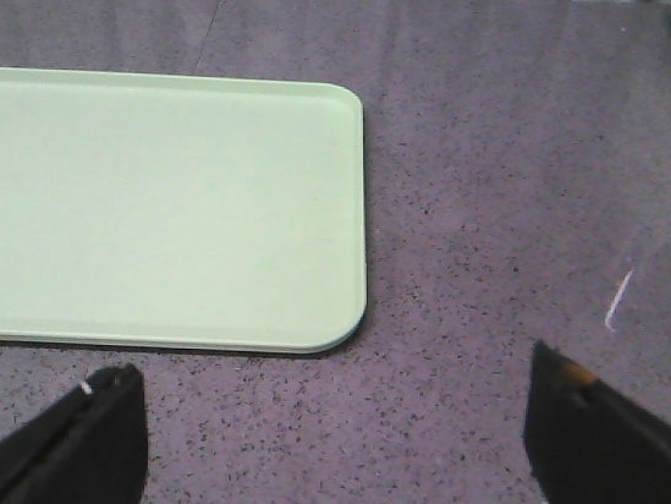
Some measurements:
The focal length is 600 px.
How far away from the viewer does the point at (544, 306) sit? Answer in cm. 34.6 centimeters
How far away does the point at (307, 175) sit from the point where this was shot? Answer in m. 0.420 meters
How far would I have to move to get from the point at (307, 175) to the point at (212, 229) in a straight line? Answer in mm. 82 millimeters
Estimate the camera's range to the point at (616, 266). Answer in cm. 37.1 centimeters
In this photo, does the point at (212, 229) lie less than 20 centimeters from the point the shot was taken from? no
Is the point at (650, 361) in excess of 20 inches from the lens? no
